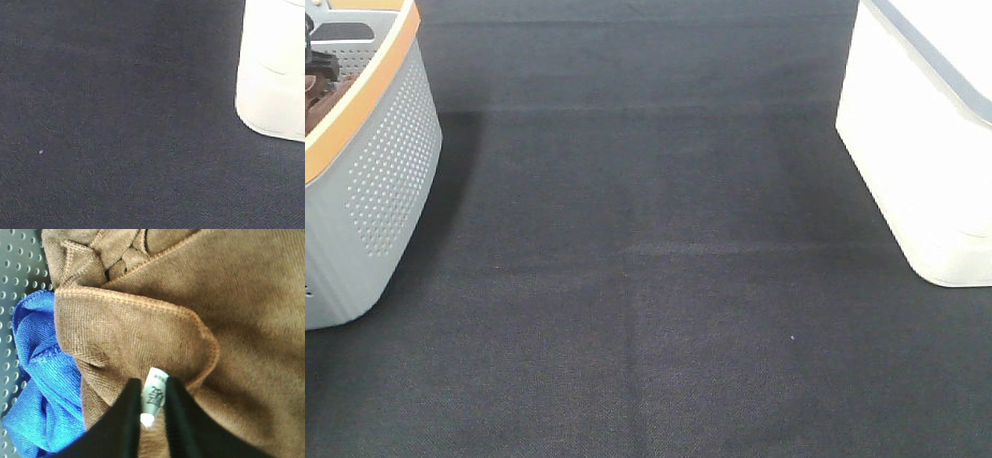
The z-distance from the camera to the surface at <69, 137> is 17.6 in.
Looking at the surface at <194, 26> and the surface at <302, 164>, what sits nearer the lens is the surface at <302, 164>.
Looking through the camera, the surface at <57, 93> is about 18.7 in away.
The surface at <180, 109> is at a depth of 18.4 in.
Measured point to point, the surface at <2, 89> and the surface at <194, 26> are 7.3 in apart.
By my estimate, the surface at <2, 89> is 18.8 in from the camera.
Along the camera's viewing axis, the surface at <106, 71> is 19.4 in out.
